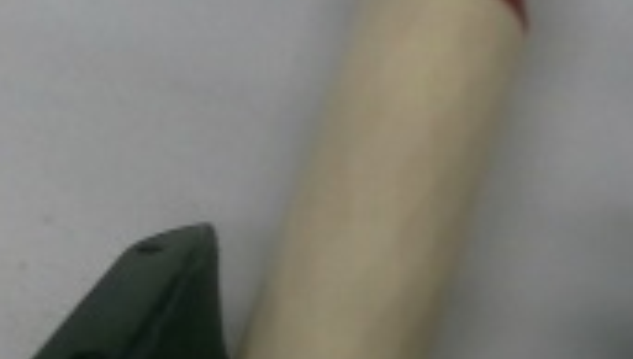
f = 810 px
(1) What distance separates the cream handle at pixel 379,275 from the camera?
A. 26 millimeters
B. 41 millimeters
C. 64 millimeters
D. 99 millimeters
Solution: D
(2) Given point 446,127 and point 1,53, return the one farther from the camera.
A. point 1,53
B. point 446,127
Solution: A
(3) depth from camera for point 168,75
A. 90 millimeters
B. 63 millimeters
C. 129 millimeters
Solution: C
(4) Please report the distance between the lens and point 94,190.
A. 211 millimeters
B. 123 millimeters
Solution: B
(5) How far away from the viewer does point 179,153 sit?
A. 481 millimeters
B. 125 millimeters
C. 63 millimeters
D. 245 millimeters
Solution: B
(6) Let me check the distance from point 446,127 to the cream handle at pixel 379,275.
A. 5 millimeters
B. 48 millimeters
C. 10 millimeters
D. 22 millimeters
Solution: D
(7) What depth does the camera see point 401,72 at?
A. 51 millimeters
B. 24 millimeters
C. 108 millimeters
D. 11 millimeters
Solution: C
